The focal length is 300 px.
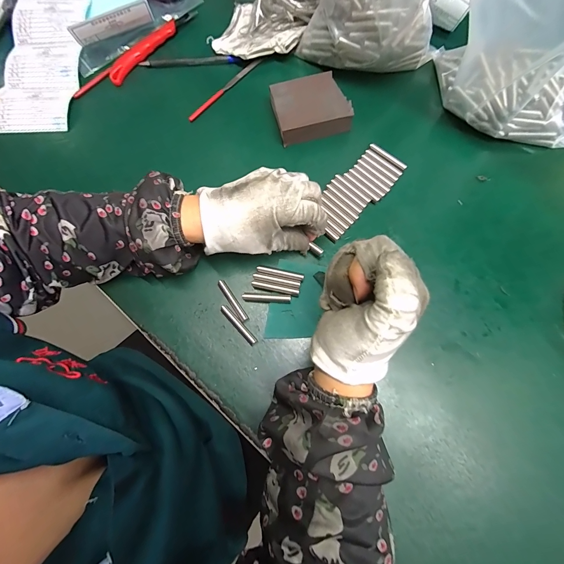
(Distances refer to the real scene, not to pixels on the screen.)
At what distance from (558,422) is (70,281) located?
1.499 ft

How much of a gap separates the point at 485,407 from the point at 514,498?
0.070 meters

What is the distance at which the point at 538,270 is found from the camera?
0.292 m

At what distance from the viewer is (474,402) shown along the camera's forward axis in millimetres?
258

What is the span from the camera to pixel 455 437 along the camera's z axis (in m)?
0.253

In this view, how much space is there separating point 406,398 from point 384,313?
15.3 cm

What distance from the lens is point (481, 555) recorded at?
22.8cm

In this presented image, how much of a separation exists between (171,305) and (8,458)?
0.527 ft

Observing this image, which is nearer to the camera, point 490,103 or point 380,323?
point 380,323

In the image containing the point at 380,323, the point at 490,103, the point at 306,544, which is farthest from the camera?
the point at 490,103

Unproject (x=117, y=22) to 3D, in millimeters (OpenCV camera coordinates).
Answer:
(-208, -327, 376)

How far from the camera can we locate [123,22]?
0.379m

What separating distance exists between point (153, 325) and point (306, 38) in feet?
1.276

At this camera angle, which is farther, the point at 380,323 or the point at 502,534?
the point at 502,534

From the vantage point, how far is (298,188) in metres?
0.264

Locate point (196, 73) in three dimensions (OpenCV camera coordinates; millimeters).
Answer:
(-115, -281, 400)

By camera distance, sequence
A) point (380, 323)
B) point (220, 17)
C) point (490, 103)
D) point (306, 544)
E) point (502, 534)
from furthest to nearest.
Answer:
point (220, 17) > point (490, 103) > point (502, 534) > point (306, 544) > point (380, 323)

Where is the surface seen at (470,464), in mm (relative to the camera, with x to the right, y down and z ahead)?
(157, 152, 247)

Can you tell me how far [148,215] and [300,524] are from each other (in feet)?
0.814

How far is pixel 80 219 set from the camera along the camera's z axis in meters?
0.255

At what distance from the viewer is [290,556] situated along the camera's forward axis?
189mm

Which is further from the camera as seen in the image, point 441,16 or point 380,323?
point 441,16

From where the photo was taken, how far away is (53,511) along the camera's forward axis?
17.2 centimetres
